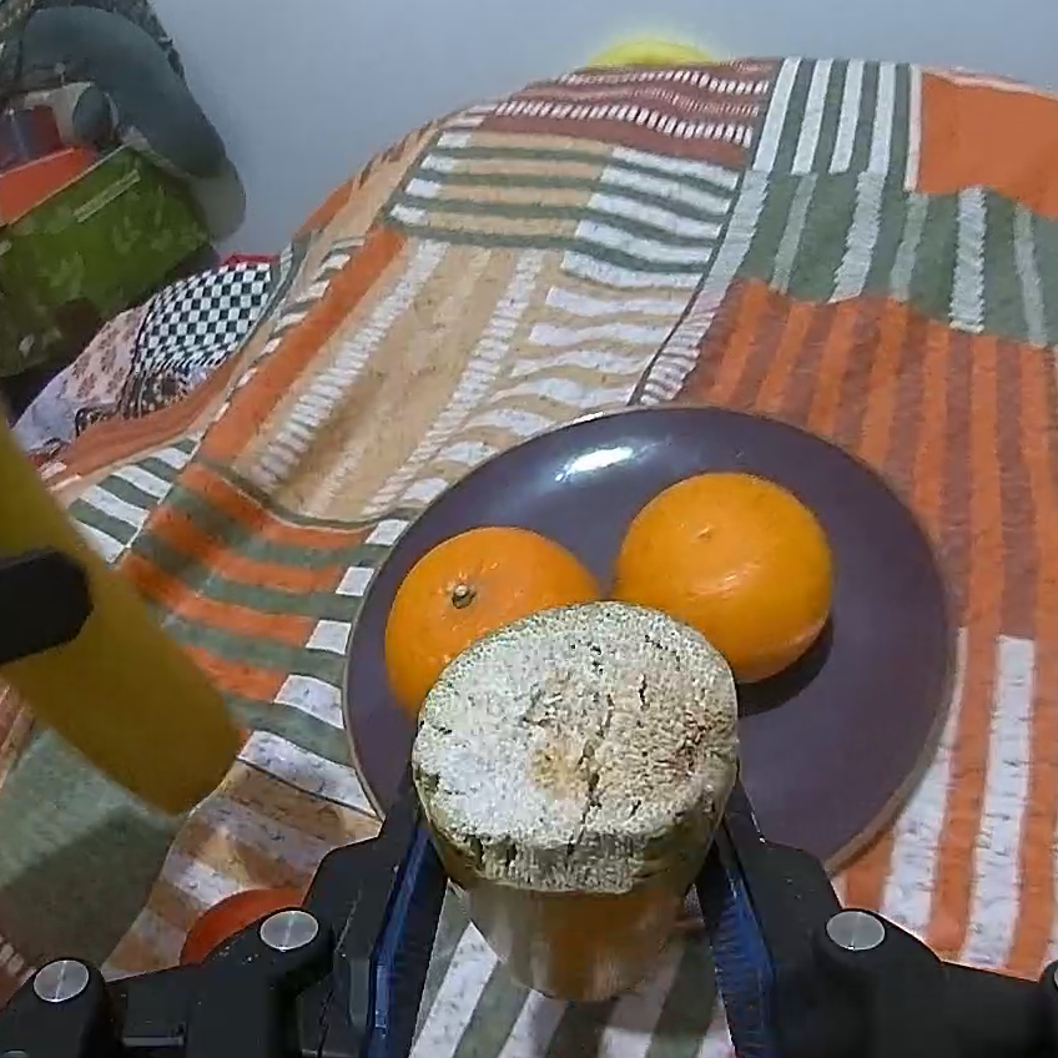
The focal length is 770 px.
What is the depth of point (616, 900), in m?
0.090
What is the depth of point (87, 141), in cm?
107.8
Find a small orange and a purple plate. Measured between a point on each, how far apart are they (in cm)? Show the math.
Small orange: pixel (720, 552), depth ≈ 20.5 cm
Purple plate: pixel (837, 737), depth ≈ 20.4 cm
Gap across the image ≈ 6.2 cm
Depth gap = 20.5 − 20.4 = 0.1 cm
Distance = √(gap across the image² + depth gap²) = √(6.2² + 0.1²) = 6.2 cm
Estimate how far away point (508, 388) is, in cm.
35.5
